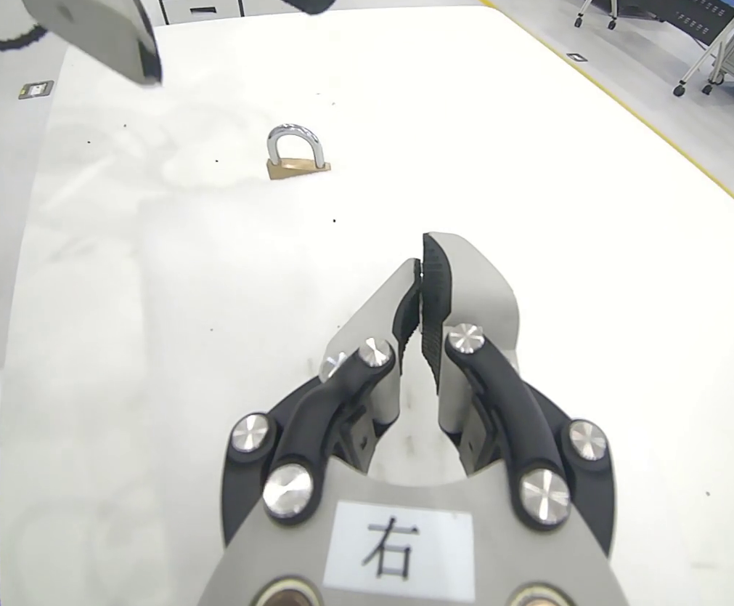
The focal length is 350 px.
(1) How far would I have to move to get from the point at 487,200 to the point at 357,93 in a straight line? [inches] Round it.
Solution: approx 7 inches
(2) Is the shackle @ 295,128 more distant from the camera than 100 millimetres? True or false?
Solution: True
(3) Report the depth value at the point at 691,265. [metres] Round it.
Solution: Close to 0.25 metres.
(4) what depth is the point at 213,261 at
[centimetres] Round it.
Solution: It's roughly 24 centimetres from the lens.
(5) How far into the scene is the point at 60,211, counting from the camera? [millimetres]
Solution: It's 262 millimetres away.
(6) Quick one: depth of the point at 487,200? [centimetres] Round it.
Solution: 28 centimetres.
